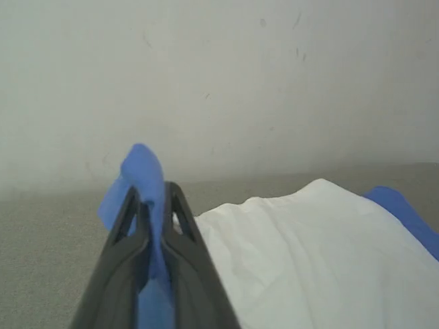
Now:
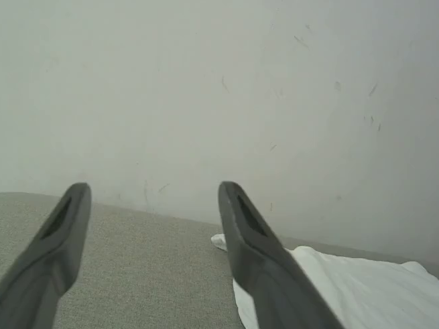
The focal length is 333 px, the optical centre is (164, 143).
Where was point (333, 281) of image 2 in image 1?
[282, 228]
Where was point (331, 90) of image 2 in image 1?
[256, 30]
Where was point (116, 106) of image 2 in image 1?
[28, 90]
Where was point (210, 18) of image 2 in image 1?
out of view
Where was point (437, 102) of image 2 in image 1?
[354, 23]
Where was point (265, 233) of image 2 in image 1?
on the gripper
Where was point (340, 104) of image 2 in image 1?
[266, 43]
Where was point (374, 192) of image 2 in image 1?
[302, 116]
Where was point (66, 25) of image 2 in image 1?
out of view
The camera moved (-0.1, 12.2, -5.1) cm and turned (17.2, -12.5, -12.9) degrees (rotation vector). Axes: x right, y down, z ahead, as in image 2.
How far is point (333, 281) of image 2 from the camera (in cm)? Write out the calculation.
In image 1: (282, 228)
Lens distortion: small
Without the rotation = (282, 228) rotated by (-17.2, 12.5, 12.9) degrees = (357, 408)
Parallax in y = 408 - 281 = 127 px
Pixels from centre = 408 - 143 = 265 px
Depth = (focal length × move down - pixels from centre × move ahead) / parallax = (333 × 12.2 - 265 × (-5.1)) / 127 = (4062.6 - (-1351.5)) / 127 = 5414.1 / 127 = 42.6 cm
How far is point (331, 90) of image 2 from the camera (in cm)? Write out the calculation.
In image 1: (256, 30)
Lens distortion: small
Without the rotation = (256, 30) rotated by (-17.2, 12.5, 12.9) degrees = (347, 161)
Parallax in y = 161 - 90 = 71 px
Pixels from centre = 161 - 143 = 18 px
Depth = (focal length × move down - pixels from centre × move ahead) / parallax = (333 × 12.2 - 18 × (-5.1)) / 71 = (4062.6 - (-91.8)) / 71 = 4154.4 / 71 = 58.5 cm
